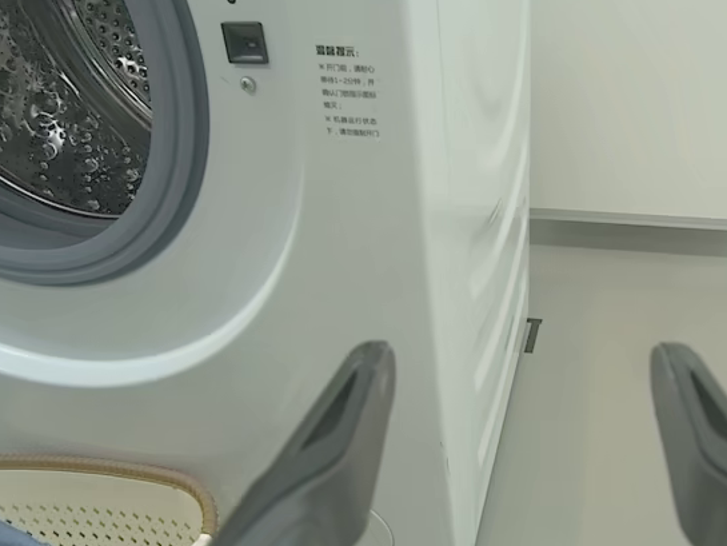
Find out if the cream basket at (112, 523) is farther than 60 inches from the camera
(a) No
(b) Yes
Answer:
a
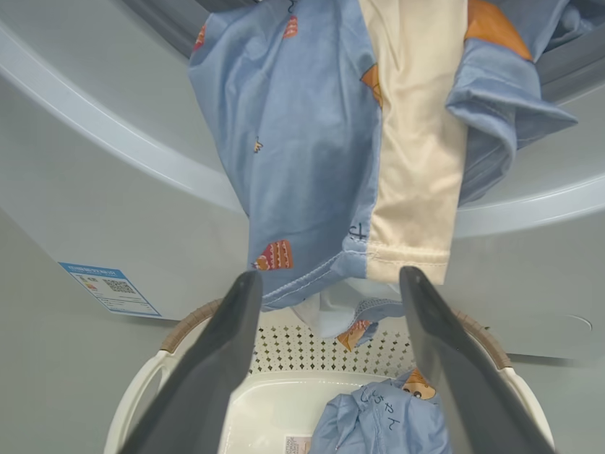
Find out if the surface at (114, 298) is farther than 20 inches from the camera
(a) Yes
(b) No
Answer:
b
